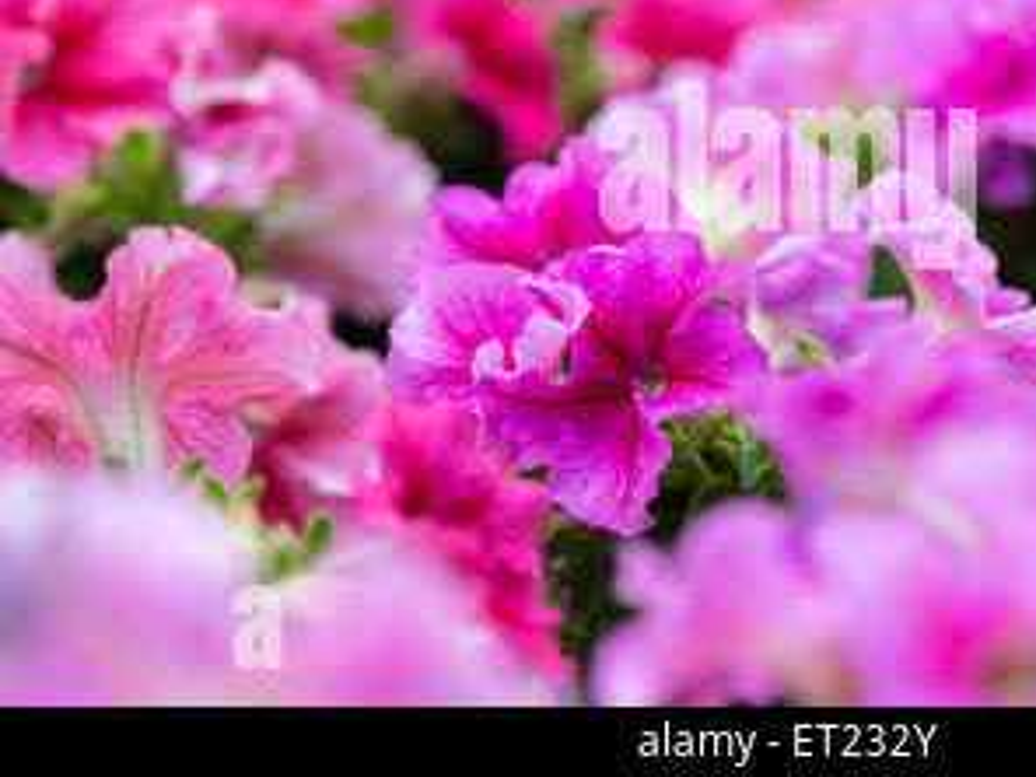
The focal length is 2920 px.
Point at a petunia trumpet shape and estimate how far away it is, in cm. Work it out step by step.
Position in the image: (624, 376)
Edge pixels: (554, 498), (701, 250)
Size in the image = sqrt((701 - 554)^2 + (498 - 250)^2) = 288 px
Real size ≈ 5.8 cm
Depth = focal length * real size / size in the image = 2920 * 5.8 / 288 = 58.8 cm
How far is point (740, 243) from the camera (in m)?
0.625
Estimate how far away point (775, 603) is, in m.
0.482
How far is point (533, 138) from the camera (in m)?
0.844
